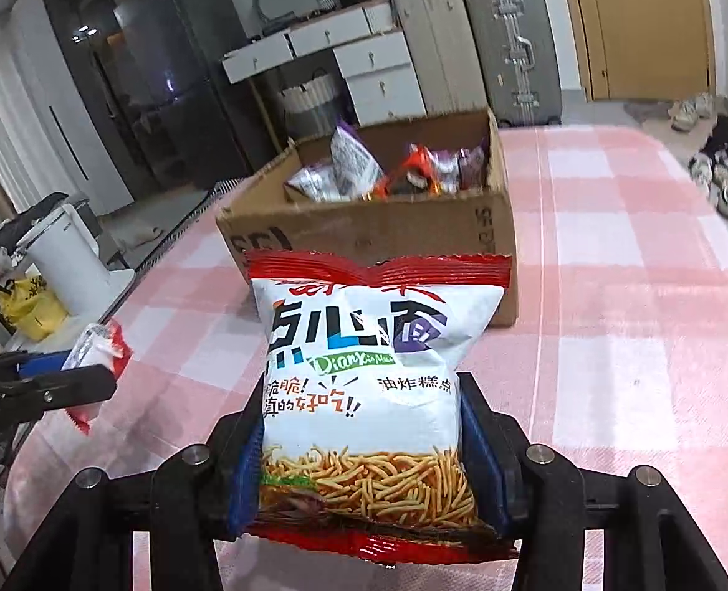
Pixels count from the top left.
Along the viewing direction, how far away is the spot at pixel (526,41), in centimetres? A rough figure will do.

143 cm

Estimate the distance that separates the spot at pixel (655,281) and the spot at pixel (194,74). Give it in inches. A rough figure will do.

103 in

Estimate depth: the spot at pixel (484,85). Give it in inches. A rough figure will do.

67 in

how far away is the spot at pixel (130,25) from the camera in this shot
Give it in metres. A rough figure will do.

1.78 m

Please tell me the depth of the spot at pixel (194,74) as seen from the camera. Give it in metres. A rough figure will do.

1.99 m

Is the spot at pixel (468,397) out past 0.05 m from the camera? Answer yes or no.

Yes

